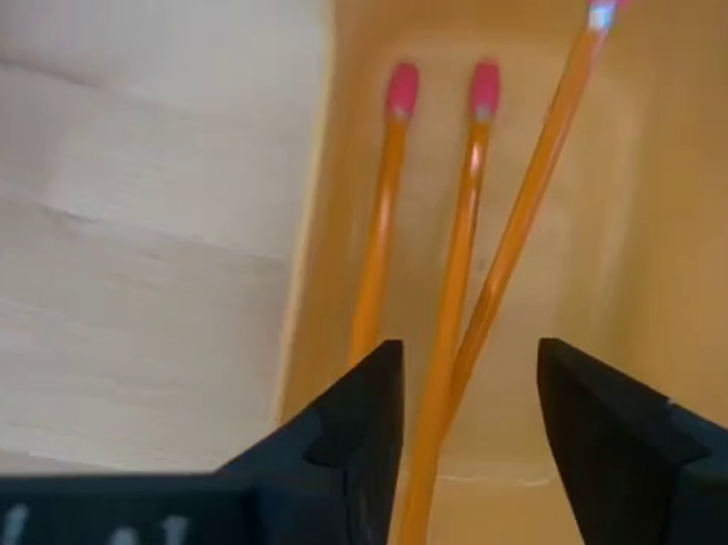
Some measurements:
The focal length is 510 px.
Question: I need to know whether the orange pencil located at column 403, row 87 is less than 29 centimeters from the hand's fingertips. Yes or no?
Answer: yes

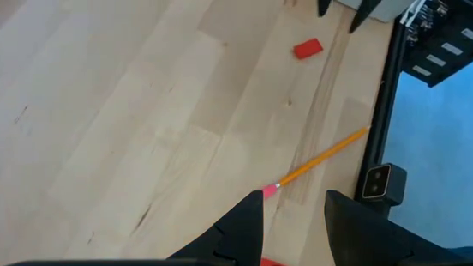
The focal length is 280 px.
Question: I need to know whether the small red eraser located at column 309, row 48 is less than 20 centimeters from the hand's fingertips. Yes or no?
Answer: no

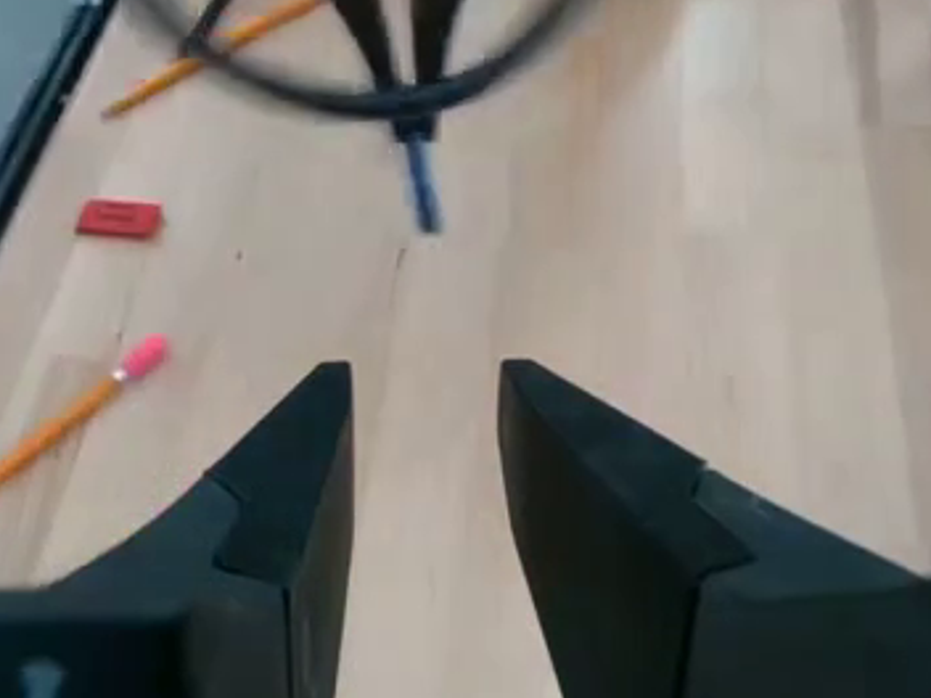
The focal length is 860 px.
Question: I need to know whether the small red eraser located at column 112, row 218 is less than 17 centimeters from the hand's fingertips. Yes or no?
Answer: no

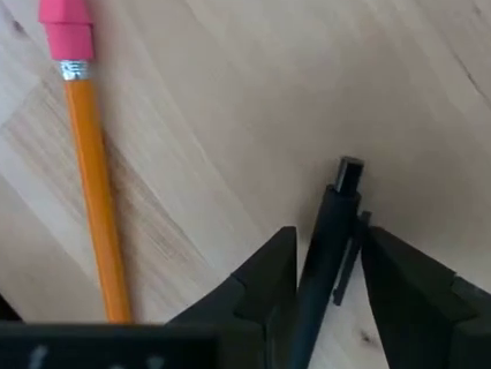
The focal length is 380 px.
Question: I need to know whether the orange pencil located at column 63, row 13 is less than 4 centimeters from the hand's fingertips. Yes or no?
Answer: no

